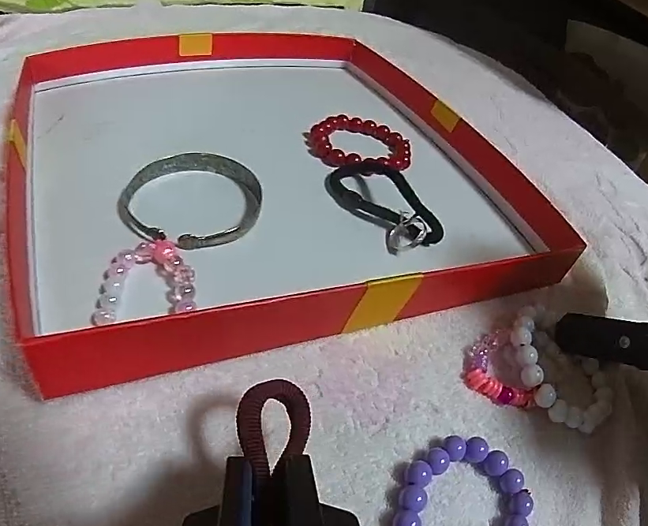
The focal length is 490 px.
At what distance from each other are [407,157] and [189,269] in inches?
6.33

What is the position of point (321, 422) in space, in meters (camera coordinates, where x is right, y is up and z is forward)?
(0.000, -0.054, 0.158)

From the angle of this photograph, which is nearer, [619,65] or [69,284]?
[69,284]

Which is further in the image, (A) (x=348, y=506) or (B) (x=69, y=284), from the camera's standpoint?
(B) (x=69, y=284)

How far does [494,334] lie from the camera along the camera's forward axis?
0.683 ft

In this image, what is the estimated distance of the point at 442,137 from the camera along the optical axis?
325 mm

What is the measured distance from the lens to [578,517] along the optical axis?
15.3 centimetres

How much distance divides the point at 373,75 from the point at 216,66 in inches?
4.93

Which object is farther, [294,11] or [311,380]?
[294,11]

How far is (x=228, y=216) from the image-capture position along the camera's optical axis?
8.53 inches

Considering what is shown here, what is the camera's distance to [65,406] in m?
0.14

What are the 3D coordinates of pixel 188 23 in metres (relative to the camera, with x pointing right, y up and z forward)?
(-0.136, 0.268, 0.470)

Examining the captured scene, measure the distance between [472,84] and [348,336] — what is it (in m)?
0.42

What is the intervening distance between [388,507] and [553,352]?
0.383 feet

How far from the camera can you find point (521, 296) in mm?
236

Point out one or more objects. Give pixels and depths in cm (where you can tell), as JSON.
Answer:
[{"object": "red tray", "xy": [181, 348], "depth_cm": 14.9}, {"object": "silver bangle", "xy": [192, 200]}, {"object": "purple bead bracelet", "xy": [461, 514]}, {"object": "pink bead bracelet", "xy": [147, 285]}, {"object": "dark red band", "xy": [273, 427]}, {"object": "red bead bracelet", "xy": [358, 143]}]

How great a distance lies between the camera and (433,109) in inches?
12.94

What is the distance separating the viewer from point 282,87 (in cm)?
33.8
